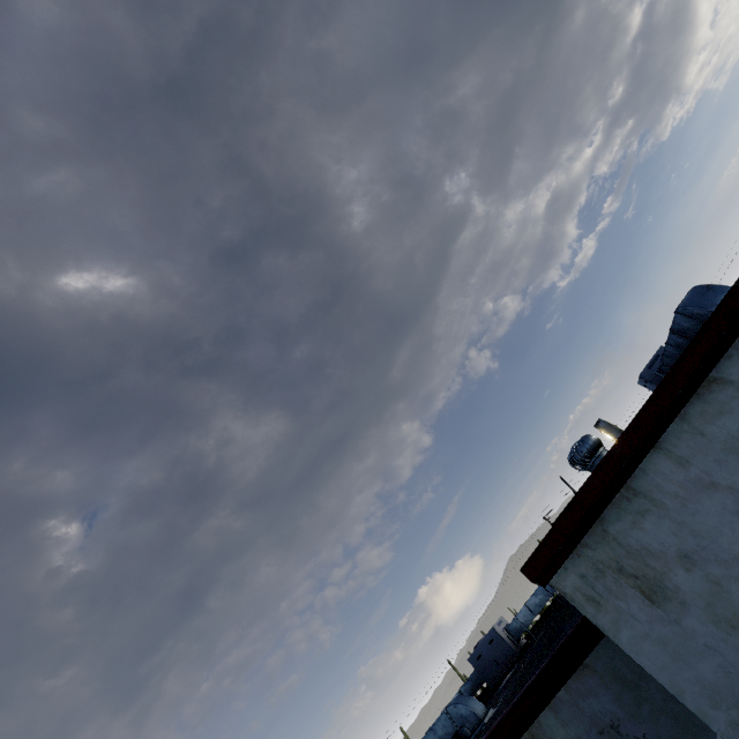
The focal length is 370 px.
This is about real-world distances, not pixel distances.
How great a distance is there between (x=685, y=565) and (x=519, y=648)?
10.3 metres

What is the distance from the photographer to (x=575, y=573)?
12.0 ft

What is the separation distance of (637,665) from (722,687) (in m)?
1.83

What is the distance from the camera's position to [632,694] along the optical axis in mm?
4410

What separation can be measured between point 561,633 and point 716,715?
4679mm

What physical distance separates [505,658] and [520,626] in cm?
98

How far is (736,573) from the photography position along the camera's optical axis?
9.98 ft

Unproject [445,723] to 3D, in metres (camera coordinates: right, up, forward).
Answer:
(1.69, -7.91, 8.26)

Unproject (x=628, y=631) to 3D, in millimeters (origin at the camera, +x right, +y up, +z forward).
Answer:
(2346, -2367, 3344)

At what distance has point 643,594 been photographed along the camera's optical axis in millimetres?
3336

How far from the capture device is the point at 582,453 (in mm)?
5656

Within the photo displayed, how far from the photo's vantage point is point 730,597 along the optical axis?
3033 mm

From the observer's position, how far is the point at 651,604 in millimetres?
3293

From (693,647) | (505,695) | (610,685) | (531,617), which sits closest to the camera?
(693,647)

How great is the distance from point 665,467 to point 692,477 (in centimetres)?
20

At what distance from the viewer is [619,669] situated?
452cm

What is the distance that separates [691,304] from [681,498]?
12.3ft

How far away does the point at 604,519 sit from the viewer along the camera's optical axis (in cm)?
361

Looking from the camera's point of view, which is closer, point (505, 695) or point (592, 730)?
point (592, 730)

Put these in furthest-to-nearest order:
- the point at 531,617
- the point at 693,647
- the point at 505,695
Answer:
the point at 531,617, the point at 505,695, the point at 693,647

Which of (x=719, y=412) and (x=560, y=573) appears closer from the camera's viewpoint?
(x=719, y=412)

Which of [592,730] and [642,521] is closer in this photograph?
[642,521]

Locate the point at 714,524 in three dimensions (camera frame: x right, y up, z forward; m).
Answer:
(2.96, -1.33, 3.17)
